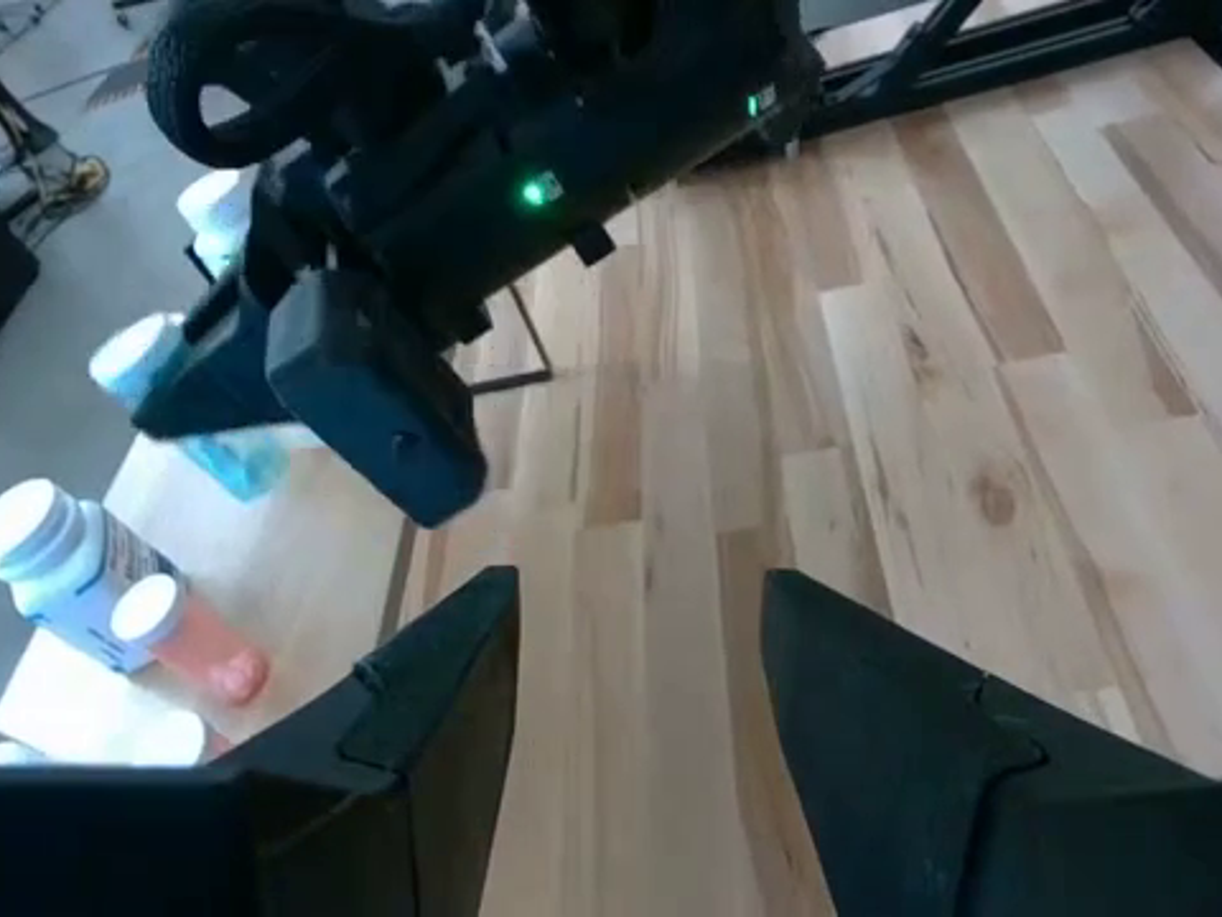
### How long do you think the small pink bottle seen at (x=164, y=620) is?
Around 2.5 inches, longest side.

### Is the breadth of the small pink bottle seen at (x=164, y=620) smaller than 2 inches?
yep

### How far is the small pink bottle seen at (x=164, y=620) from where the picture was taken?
Roughly 11.4 inches.

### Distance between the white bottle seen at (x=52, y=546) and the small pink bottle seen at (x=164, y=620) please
~2.6 inches

